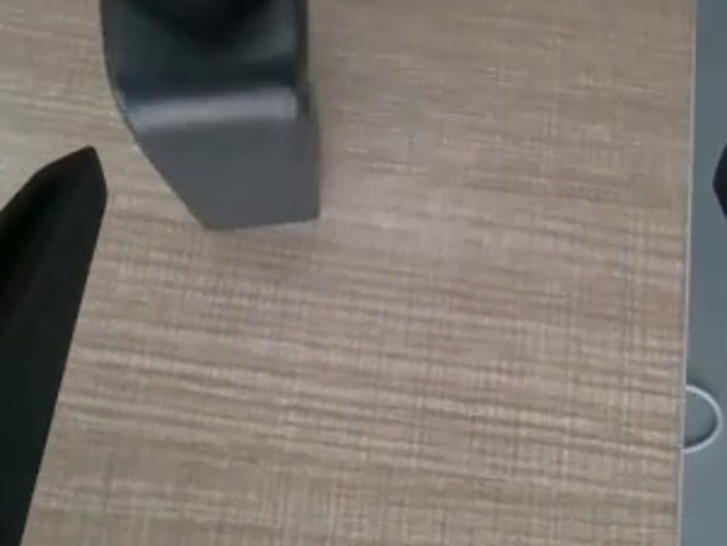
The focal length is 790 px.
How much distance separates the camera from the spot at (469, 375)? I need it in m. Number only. 0.232
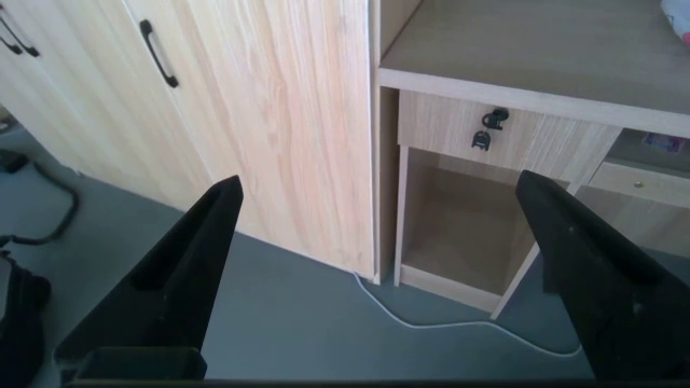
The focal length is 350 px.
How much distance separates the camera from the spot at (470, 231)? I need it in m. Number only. 0.925
